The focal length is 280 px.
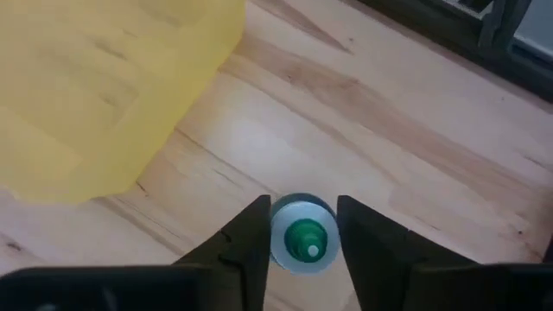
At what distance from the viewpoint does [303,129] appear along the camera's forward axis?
0.21m

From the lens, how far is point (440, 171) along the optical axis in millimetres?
210

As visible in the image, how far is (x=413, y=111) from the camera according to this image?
0.22 meters

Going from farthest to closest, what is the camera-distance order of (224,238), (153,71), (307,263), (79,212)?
(153,71), (79,212), (307,263), (224,238)

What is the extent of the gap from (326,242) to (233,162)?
0.404 ft

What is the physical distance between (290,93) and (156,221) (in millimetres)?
137

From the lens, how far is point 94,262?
0.632 feet

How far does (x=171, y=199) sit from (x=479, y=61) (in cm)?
26.1

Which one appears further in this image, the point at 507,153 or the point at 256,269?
the point at 507,153

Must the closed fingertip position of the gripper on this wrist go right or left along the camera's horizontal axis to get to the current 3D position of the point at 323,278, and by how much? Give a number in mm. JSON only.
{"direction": "right", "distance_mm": 22}

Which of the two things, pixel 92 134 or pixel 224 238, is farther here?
pixel 92 134

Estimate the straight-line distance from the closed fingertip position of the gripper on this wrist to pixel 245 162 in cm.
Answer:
10.5

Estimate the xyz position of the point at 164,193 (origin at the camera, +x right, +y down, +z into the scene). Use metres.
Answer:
(-0.081, 0.027, 0.202)

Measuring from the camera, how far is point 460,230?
20.3 cm

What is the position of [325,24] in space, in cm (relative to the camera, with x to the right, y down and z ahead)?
(4.0, -10.9, 23.1)

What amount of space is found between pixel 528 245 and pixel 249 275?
23.7 centimetres

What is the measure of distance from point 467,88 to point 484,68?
0.02 m

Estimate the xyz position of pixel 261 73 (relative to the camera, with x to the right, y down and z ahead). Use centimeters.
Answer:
(-1.2, -6.6, 22.2)

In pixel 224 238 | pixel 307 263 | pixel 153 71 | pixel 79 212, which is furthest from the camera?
pixel 153 71

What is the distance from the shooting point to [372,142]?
21.3 centimetres

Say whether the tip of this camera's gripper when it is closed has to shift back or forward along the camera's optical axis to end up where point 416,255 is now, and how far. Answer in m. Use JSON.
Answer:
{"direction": "back", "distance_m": 0.048}

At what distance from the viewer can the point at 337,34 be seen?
22.9 centimetres

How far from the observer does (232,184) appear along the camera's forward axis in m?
0.20

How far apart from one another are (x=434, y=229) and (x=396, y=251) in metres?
0.17

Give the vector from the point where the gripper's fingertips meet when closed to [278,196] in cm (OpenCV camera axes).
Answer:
(-0.9, 1.0, 9.5)

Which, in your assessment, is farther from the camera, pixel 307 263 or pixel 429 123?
pixel 429 123

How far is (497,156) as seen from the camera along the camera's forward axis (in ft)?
0.70
